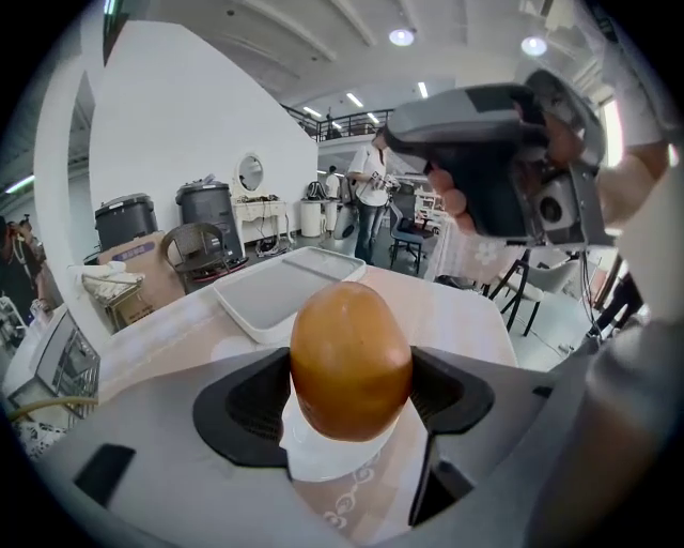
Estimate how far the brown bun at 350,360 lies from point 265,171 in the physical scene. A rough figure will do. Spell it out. Three hundred eighteen centimetres
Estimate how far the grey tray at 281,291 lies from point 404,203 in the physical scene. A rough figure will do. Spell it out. Two hundred fifty-nine centimetres
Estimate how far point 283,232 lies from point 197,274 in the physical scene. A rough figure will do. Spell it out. One hundred eighty-one centimetres
